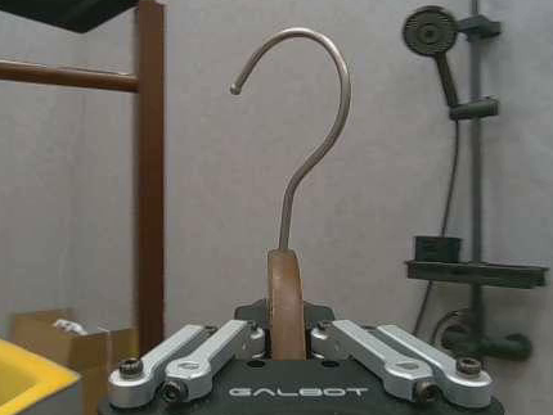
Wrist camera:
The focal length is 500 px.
Input: How far are pixel 377,167 and pixel 283,10 from each other in centimetres? Round it.
Output: The real-world distance between pixel 377,167 and pixel 283,10 is approximately 61 cm.
Input: Can you tell how far pixel 430,233 is from the camera in centimetres? Round it.
Output: The camera is separated from pixel 430,233 by 125 cm.
Input: Verify: pixel 224,201 has smaller depth from the camera than pixel 377,167. Yes or no?
Output: no
Input: Of the two, pixel 457,351 and pixel 283,10, which one is farther back?
Output: Comparing pixel 283,10 and pixel 457,351, the more distant object is pixel 283,10.
Input: Estimate depth: pixel 335,194. In centimetres, please. Round it.
Output: From the look of it, pixel 335,194 is 143 cm from the camera.
